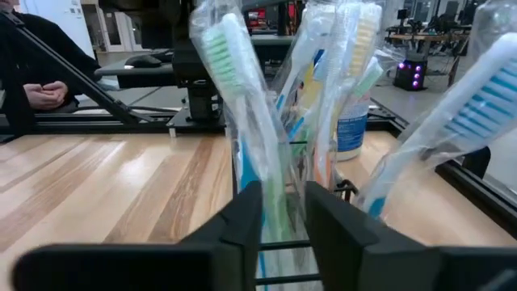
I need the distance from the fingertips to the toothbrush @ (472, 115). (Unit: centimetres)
Approximately 6.7cm.

